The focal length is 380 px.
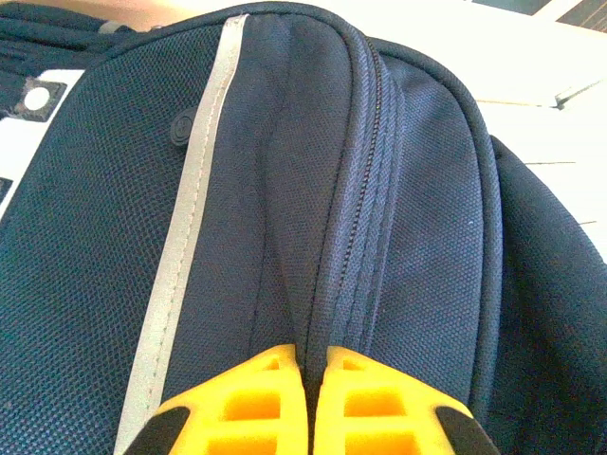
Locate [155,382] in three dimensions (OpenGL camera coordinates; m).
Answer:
(-0.042, -0.044, -0.107)

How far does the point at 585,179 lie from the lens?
602 mm

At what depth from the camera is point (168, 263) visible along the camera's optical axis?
117mm

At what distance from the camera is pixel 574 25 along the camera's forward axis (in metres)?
0.474

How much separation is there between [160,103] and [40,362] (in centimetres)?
9.3

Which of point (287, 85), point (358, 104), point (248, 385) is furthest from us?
point (287, 85)

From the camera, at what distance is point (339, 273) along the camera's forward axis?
8.7 cm

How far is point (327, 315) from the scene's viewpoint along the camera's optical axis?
8.4 centimetres

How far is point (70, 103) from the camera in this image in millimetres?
144

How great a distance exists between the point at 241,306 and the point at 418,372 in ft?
0.174

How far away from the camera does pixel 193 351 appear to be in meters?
0.108

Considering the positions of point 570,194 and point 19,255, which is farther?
point 570,194

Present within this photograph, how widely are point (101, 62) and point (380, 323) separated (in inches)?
5.54

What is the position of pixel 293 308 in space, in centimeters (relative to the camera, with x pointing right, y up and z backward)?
(-0.2, -1.9, -9.0)

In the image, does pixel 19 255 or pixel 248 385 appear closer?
pixel 248 385

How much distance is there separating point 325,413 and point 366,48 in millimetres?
93

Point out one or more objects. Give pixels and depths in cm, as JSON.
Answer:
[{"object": "backpack", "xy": [103, 246], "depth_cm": 12.4}]

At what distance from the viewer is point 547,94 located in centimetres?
63.0
